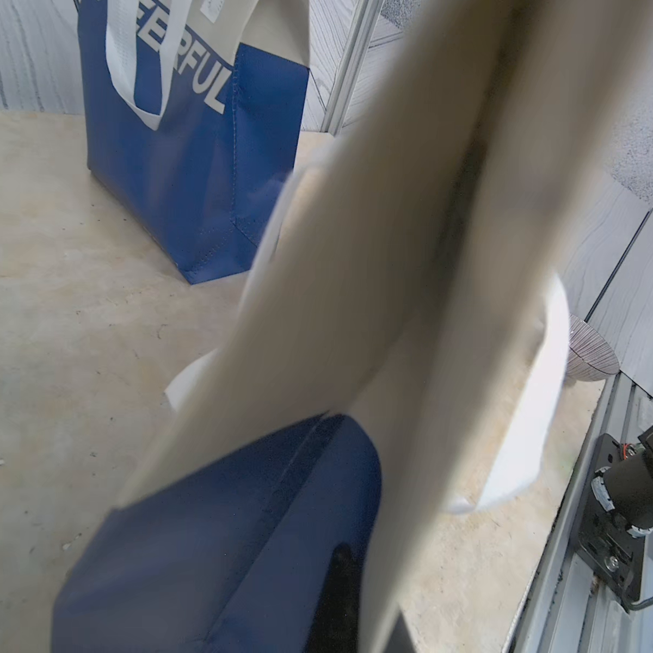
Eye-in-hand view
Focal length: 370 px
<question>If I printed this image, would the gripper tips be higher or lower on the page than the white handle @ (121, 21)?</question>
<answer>lower</answer>
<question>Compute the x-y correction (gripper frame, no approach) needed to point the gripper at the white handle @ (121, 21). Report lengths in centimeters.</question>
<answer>16.7 centimetres to the left; 16.6 centimetres up</answer>
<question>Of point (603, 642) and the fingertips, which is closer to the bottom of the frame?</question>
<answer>point (603, 642)</answer>
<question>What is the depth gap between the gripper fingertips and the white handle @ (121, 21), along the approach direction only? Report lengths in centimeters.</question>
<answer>28.1 centimetres</answer>
